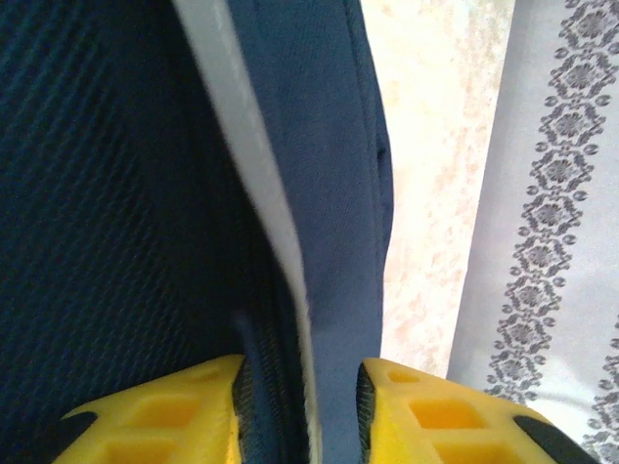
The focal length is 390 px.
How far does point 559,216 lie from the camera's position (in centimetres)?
52.2

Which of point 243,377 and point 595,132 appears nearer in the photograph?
point 243,377

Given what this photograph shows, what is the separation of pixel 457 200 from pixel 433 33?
0.635 feet

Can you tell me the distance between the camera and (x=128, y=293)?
7.2cm

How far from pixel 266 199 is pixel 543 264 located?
1.885 feet

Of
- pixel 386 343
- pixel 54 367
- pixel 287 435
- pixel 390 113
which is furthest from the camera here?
pixel 386 343

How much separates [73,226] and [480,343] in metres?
0.651

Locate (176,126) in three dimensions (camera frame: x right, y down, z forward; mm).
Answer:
(-25, -20, 72)

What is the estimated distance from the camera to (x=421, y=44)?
329mm

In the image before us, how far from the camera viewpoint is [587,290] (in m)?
0.511

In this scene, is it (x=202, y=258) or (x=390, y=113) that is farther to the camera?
(x=390, y=113)

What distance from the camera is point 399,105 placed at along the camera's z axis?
12.72 inches

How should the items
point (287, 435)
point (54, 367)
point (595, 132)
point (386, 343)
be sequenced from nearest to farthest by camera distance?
point (54, 367) → point (287, 435) → point (386, 343) → point (595, 132)

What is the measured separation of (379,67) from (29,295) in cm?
28.5

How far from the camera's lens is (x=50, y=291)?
0.063 m

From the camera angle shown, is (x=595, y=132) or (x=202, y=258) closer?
(x=202, y=258)

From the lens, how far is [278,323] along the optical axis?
0.090 m

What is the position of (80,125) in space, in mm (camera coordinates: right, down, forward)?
(-38, -18, 63)

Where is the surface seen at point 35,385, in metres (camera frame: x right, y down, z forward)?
(-0.045, 0.025, 0.062)

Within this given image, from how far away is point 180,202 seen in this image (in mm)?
76

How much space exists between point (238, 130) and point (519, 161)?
57.4cm

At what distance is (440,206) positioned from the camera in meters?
0.426
